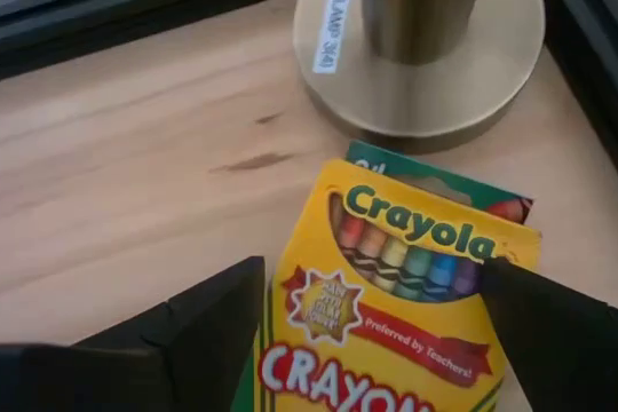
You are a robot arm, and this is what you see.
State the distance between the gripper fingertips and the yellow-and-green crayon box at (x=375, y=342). About 0.8 inches.
